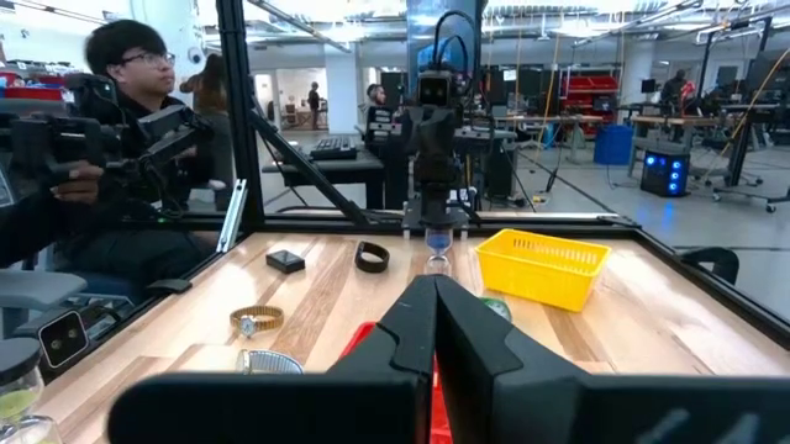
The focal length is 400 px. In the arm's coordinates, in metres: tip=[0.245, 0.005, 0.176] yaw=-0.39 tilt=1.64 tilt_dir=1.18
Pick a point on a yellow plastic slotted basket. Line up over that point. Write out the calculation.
Yellow plastic slotted basket: at (541, 269)
Where the gripper would land: below the picture
Offset right in the picture ≈ 0.166 m
Offset up in the picture ≈ 0.356 m
Picture right, in the arm's axes = (cos(yaw), sin(yaw)) = (cos(-0.39), sin(-0.39)) = (0.925, -0.380)
Picture up, in the arm's axes = (-sin(yaw), cos(yaw)) = (0.380, 0.925)
Move = offset right × picture right + offset up × picture up = 0.166 × (0.925, -0.380) + 0.356 × (0.380, 0.925) = (0.289, 0.266) m
Goal = tip + move = (0.245, 0.005) + (0.289, 0.266) = (0.534, 0.271) m
Distance to move = √(0.289² + 0.266²) = 0.393 m
Already lined up (within 0.02 m)? 0.393 ≥ 0.02, so no
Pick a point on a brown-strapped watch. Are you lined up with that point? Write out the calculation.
Brown-strapped watch: at (245, 321)
Where the gripper would land: below the picture
Offset right in the picture ≈ -0.178 m
Offset up in the picture ≈ 0.294 m
Picture right, in the arm's axes = (cos(yaw), sin(yaw)) = (cos(-0.39), sin(-0.39)) = (0.925, -0.380)
Picture up, in the arm's axes = (-sin(yaw), cos(yaw)) = (0.380, 0.925)
Move = offset right × picture right + offset up × picture up = -0.178 × (0.925, -0.380) + 0.294 × (0.380, 0.925) = (-0.053, 0.340) m
Goal = tip + move = (0.245, 0.005) + (-0.053, 0.340) = (0.192, 0.345) m
Distance to move = √((-0.053)² + 0.340²) = 0.344 m
Lined up (within 0.02 m)? 0.344 ≥ 0.02, so no
